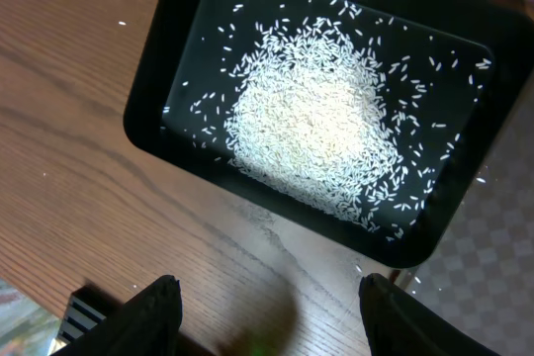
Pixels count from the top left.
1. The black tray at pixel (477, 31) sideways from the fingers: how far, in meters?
right by 0.15 meters
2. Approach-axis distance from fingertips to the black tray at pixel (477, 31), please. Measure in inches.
about 7 inches
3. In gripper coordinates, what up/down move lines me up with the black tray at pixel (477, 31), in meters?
up by 0.07 meters
